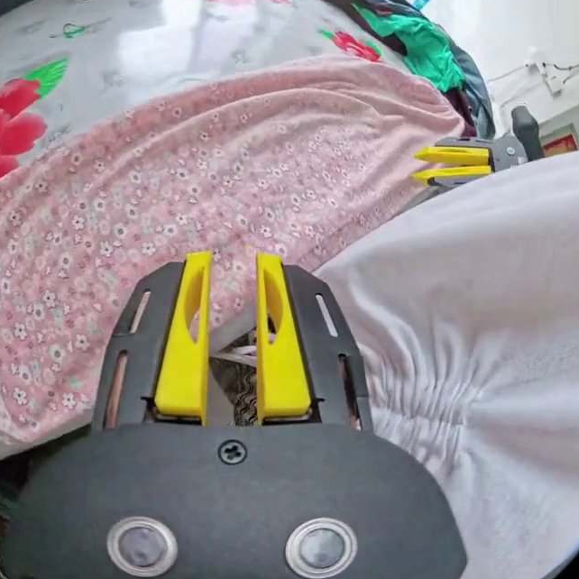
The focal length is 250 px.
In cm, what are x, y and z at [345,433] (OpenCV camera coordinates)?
(1.5, 3.5, 5.8)

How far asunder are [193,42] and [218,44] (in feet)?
0.13

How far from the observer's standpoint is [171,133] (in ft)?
0.65

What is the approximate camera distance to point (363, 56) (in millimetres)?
426

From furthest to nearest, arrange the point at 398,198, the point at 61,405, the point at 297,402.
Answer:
1. the point at 398,198
2. the point at 61,405
3. the point at 297,402

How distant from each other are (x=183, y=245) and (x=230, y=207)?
0.06 meters

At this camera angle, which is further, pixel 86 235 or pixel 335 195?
pixel 335 195

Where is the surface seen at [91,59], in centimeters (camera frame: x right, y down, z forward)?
(-23.2, -28.2, 16.2)

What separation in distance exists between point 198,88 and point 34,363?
0.31 meters

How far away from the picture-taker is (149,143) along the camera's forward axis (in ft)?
0.61

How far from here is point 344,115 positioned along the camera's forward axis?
31.9 cm

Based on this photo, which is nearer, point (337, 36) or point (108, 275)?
point (108, 275)

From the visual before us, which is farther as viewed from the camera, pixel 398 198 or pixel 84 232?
pixel 398 198

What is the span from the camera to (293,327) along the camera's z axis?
0.09 metres

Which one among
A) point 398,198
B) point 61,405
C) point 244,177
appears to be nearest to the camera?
point 61,405

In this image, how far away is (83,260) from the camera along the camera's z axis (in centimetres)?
15.8

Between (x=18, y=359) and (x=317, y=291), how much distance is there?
0.23m

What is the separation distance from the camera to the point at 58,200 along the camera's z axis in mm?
147

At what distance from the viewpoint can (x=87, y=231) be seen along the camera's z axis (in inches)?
6.29

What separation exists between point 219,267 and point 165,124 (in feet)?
0.51

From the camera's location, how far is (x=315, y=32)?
368 millimetres

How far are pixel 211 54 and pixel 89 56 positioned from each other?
0.561 ft

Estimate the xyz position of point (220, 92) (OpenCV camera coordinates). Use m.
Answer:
(-0.068, -0.217, 0.220)
